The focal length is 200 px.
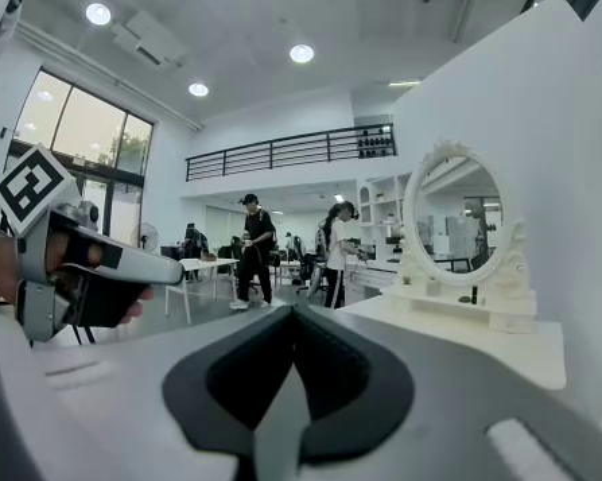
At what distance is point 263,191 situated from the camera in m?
5.140

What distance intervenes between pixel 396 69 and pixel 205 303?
21.613 ft

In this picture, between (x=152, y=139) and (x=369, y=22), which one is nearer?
(x=369, y=22)

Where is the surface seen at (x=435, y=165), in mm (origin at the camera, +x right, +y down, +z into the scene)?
(694, -360, 887)

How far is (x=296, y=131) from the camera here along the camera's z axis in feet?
15.405

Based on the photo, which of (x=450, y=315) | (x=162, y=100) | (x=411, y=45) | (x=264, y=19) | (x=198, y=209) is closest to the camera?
(x=450, y=315)

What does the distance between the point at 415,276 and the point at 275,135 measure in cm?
500.6

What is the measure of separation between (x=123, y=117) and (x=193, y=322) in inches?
215.25

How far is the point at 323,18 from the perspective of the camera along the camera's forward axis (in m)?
2.634

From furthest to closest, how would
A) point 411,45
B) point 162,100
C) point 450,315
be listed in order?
point 162,100 > point 411,45 > point 450,315

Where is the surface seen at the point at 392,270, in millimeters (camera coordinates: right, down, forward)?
(1046, 359, 2267)

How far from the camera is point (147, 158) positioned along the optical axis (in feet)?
14.719

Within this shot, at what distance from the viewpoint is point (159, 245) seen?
15.967ft

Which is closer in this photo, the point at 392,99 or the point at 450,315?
the point at 450,315

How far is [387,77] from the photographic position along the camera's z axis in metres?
3.944

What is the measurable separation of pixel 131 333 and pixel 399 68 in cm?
711.1

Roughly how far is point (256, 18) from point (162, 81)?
3.057 m

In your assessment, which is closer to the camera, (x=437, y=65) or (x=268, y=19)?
(x=268, y=19)

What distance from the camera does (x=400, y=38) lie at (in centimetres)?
307.1

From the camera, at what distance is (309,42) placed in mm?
3185

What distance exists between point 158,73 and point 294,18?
3.678 metres

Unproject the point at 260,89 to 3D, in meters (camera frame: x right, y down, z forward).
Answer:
(-1.070, -3.971, 4.421)

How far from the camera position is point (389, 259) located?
9.372 feet
